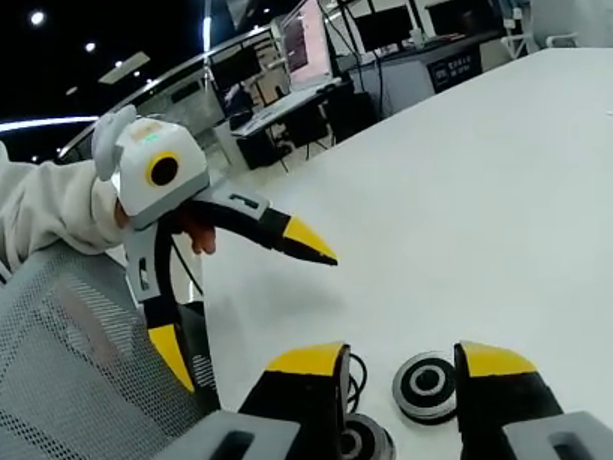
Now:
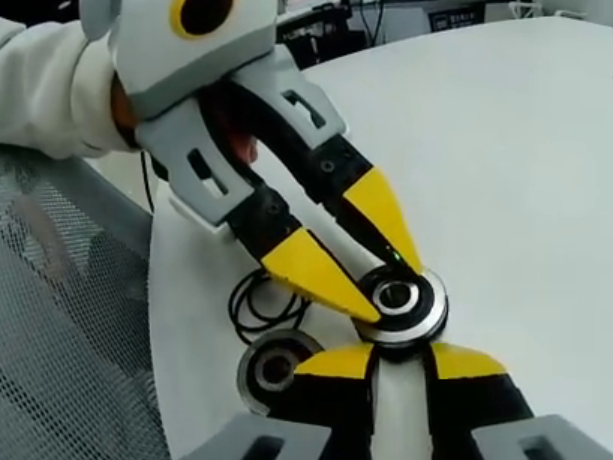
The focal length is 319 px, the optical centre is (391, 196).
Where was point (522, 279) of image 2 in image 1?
[527, 347]
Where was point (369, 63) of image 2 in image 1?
[378, 142]
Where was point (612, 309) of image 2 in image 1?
[604, 360]
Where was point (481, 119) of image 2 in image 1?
[486, 194]
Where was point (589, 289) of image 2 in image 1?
[585, 347]
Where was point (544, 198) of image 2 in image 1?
[545, 269]
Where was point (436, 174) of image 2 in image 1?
[451, 261]
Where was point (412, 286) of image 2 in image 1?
[436, 370]
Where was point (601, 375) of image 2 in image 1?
[595, 416]
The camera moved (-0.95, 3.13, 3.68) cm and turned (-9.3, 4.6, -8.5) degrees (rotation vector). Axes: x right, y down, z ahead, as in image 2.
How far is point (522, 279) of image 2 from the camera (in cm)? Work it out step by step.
Match in image 1: (527, 347)
Lens distortion: too large to triangulate
Depth by eye ≈ 14.4 cm
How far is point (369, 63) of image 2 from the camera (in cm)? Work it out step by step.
Match in image 1: (378, 142)
Lens distortion: too large to triangulate
Depth by eye ≈ 51.2 cm
